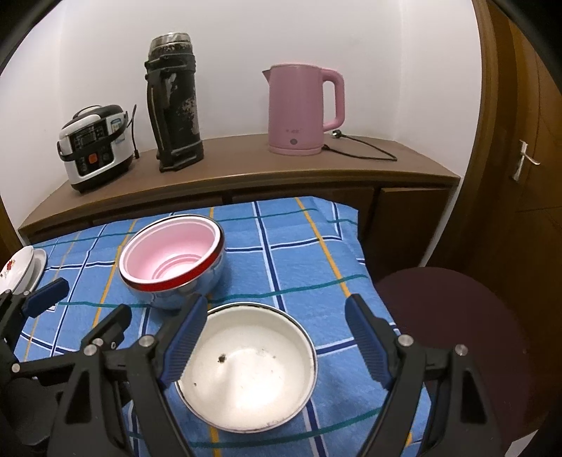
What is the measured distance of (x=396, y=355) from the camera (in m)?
0.07

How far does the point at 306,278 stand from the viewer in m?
0.26

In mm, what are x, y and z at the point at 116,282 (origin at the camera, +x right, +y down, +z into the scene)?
(-225, 60, 242)

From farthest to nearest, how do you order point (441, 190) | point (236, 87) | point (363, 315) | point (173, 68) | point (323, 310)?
1. point (236, 87)
2. point (441, 190)
3. point (173, 68)
4. point (323, 310)
5. point (363, 315)

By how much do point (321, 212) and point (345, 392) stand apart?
299 millimetres

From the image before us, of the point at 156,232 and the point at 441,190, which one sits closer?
the point at 156,232

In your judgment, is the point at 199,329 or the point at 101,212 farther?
the point at 101,212

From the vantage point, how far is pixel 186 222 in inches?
9.92

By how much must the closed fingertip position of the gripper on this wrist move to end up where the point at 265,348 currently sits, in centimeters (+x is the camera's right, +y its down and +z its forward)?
(-0.9, 6.6, 5.7)

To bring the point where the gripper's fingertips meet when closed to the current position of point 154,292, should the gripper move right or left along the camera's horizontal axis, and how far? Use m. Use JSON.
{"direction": "left", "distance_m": 0.106}

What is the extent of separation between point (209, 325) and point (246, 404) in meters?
0.08

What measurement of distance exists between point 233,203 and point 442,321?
1.661ft

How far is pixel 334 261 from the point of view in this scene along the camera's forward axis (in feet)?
0.90

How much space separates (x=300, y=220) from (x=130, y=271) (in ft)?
0.84

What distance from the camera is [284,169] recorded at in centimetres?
41.1

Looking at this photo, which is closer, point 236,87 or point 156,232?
point 156,232

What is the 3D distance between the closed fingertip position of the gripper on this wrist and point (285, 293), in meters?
0.11

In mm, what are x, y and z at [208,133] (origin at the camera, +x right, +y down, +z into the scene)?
(-231, -378, 670)

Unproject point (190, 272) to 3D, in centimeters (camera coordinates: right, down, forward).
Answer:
(-7.2, 2.7, 17.5)

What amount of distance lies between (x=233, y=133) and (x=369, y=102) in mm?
555

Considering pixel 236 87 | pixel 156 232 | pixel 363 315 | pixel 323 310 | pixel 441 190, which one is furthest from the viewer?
pixel 236 87

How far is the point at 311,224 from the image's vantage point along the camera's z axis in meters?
0.34

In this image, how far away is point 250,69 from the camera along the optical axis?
1.811ft

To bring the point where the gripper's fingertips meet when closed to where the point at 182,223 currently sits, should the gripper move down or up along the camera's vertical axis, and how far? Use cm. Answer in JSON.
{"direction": "up", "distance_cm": 5.8}

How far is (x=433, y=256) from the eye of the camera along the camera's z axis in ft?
2.11

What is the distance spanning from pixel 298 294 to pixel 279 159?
1.086 ft

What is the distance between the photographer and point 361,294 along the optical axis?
0.763 feet
